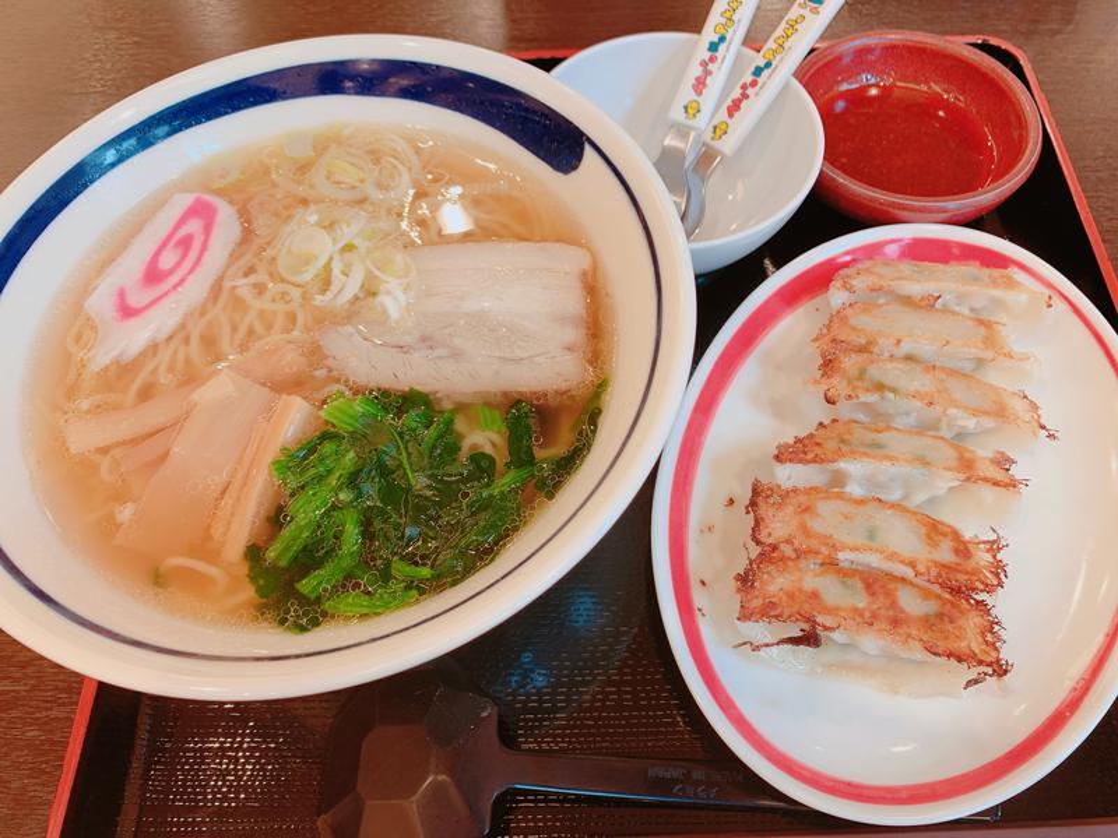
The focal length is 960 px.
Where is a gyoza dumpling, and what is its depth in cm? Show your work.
Pixel: (862, 616)
Edges: (739, 594), (999, 644)
Apparent size = √((999 - 739)² + (644 - 594)²) = 265 px
Real size ≈ 7.3 cm
Distance = focal length · real size / apparent size = 960 · 7.3 / 265 = 26.4 cm
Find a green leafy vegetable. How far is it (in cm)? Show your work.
Pixel: (400, 503)
Edges: (249, 576), (598, 408)
Apparent size = √((598 - 249)² + (576 - 408)²) = 387 px
Real size ≈ 10.8 cm
Distance = focal length · real size / apparent size = 960 · 10.8 / 387 = 26.8 cm
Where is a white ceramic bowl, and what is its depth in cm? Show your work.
Pixel: (742, 175)
Edges: (597, 43), (795, 208)
Apparent size = √((795 - 597)² + (208 - 43)²) = 258 px
Real size ≈ 9.7 cm
Distance = focal length · real size / apparent size = 960 · 9.7 / 258 = 36.1 cm
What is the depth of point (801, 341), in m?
0.329
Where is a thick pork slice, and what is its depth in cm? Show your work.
Pixel: (480, 324)
Edges: (329, 355), (586, 299)
Apparent size = √((586 - 329)² + (355 - 299)²) = 263 px
Real size ≈ 8.2 cm
Distance = focal length · real size / apparent size = 960 · 8.2 / 263 = 29.9 cm
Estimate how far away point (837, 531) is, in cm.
28.0
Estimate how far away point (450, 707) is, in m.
0.262
